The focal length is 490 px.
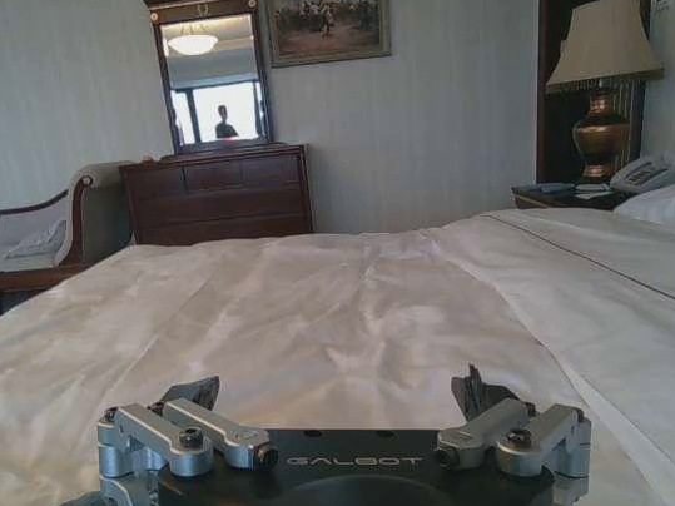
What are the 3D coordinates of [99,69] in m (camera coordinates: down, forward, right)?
(-1.260, 3.319, -1.631)

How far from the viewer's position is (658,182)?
1825 millimetres

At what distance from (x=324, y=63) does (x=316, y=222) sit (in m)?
1.078

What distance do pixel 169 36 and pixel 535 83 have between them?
2.442 metres

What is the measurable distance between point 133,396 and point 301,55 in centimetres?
307.0

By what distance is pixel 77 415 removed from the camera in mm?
612

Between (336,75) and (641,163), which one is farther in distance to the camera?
(336,75)

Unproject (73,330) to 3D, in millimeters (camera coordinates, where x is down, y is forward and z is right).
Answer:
(148, 914, -510)

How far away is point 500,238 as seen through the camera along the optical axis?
3.719ft

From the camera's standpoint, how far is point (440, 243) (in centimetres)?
139.6

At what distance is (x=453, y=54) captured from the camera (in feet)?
10.899

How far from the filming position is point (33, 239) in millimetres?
2974

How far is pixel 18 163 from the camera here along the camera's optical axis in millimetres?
3461

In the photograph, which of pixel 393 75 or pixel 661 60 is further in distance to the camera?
pixel 393 75

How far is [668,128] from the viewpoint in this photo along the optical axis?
82.29 inches

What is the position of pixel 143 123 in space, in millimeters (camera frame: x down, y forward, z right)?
(-909, 3402, -1360)

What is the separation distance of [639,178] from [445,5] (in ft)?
6.414

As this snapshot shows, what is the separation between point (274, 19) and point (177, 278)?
2603 millimetres

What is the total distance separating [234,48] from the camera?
128.66 inches

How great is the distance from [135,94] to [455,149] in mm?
2239

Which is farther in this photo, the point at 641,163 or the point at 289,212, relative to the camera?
the point at 289,212
